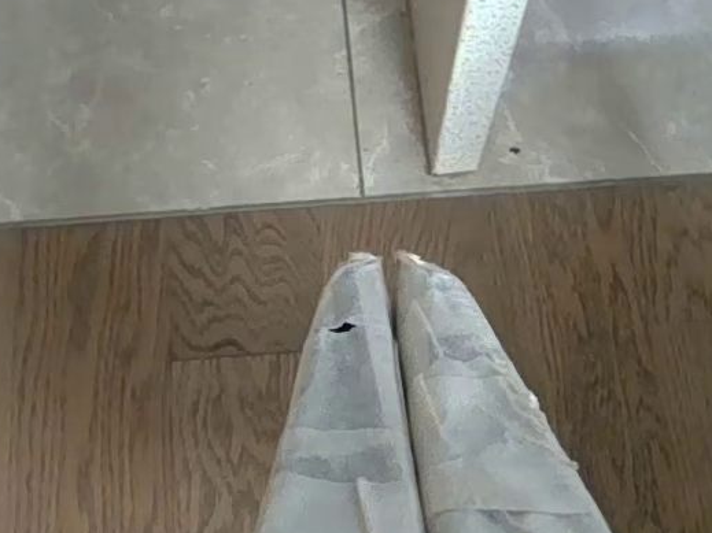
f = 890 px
Input: What's the range from the camera to the spot at pixel (313,147), in mm?
Output: The spot at pixel (313,147) appears at a camera distance of 804 mm.
Input: How far into the scene is the spot at pixel (65,170), counting from the camera, in mm?
Output: The spot at pixel (65,170) sits 788 mm from the camera.
Input: the camera and the spot at pixel (58,195) less than 320 mm apart?
Output: No
Input: Estimate the real-world distance between the spot at pixel (58,195) and the spot at pixel (291,100). Answer in mm.
Output: The direct distance between the spot at pixel (58,195) and the spot at pixel (291,100) works out to 225 mm.
